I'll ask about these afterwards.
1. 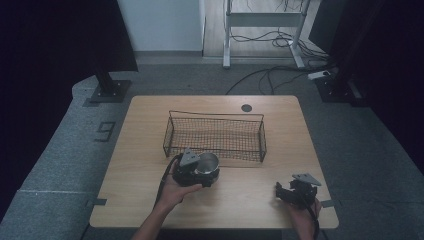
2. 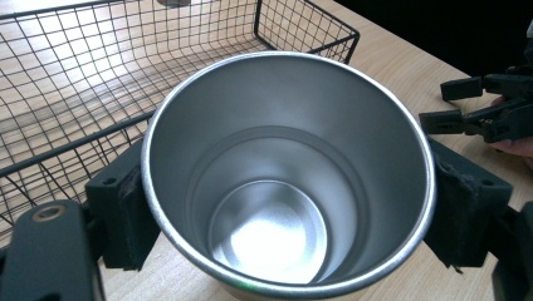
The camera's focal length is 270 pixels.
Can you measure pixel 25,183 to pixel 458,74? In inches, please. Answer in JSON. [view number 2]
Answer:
{"result_in": 20.5}
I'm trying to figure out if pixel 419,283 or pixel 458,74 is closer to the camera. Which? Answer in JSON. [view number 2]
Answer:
{"result": "pixel 419,283"}
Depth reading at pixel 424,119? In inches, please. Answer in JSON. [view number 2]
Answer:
{"result_in": 11.5}
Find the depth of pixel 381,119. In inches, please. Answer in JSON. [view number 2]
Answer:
{"result_in": 3.5}
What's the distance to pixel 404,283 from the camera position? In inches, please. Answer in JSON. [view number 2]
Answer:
{"result_in": 7.8}
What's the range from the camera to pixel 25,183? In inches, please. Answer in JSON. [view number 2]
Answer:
{"result_in": 7.9}
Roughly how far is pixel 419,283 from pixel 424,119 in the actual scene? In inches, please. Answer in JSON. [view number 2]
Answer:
{"result_in": 6.8}
